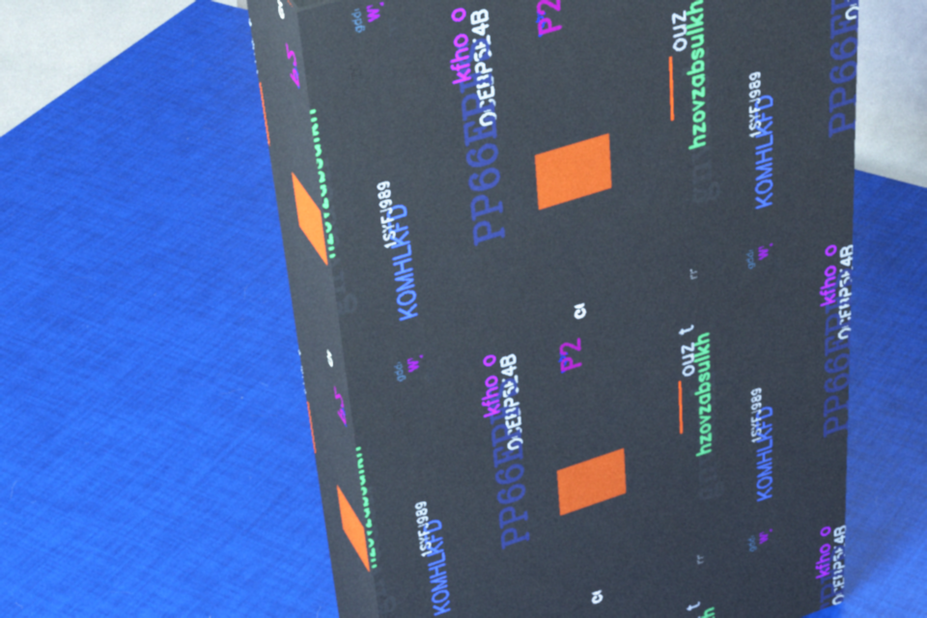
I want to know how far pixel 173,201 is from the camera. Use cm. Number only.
113.5
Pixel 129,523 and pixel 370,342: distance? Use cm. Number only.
26.3
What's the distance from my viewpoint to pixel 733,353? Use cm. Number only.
77.7
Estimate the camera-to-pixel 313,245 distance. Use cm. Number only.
70.5
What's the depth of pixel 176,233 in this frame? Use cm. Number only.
111.2
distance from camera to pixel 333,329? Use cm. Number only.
71.3
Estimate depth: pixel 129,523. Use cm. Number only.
93.9
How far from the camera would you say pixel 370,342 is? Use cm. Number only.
71.2
